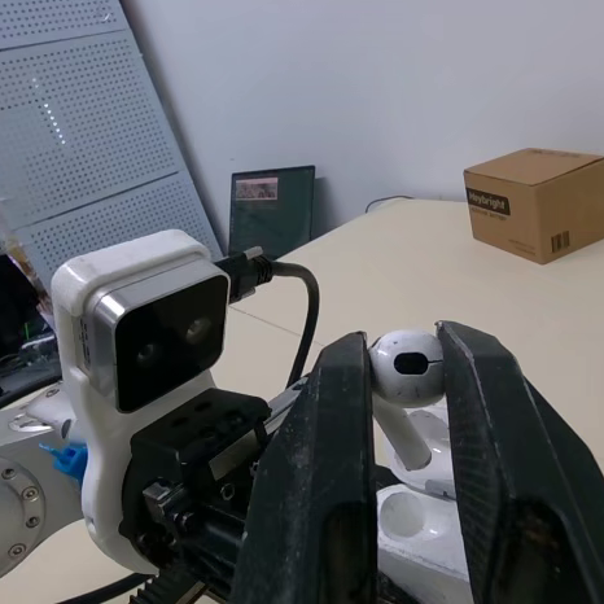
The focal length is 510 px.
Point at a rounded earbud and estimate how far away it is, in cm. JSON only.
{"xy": [407, 357], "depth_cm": 9.5}
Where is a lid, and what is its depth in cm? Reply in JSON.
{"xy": [532, 166], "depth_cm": 59.4}
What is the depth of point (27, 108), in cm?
108.9
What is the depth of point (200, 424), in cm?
16.0
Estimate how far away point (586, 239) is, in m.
0.579
